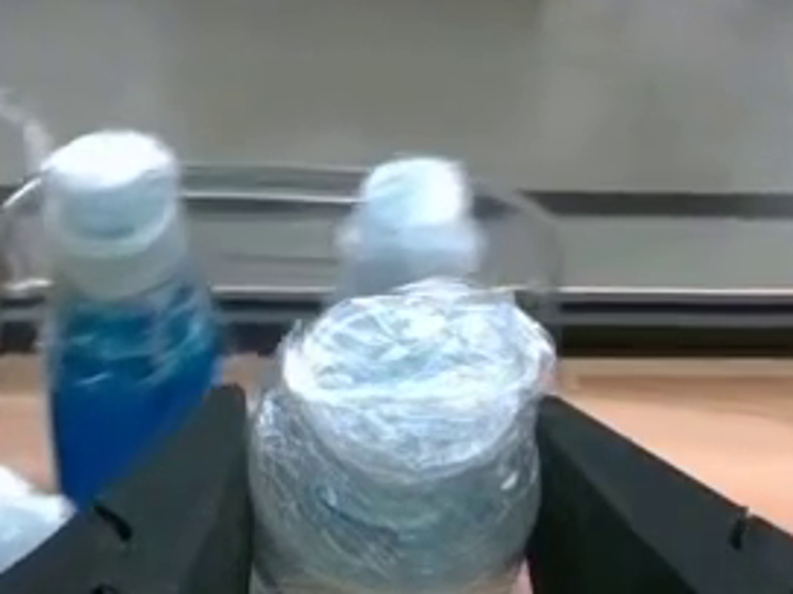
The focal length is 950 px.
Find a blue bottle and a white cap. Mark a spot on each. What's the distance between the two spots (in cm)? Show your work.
Blue bottle: pixel (133, 323), depth ≈ 21.7 cm
White cap: pixel (112, 171), depth ≈ 20.3 cm
Gap in the image plane ≈ 3.3 cm
Depth gap = 21.7 − 20.3 = 1.4 cm
Straight-line distance = √(gap in the image plane² + depth gap²) = √(3.3² + 1.4²) = 3.6 cm
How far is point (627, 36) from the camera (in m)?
2.262
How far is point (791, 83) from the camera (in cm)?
212.3
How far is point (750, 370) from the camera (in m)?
0.387
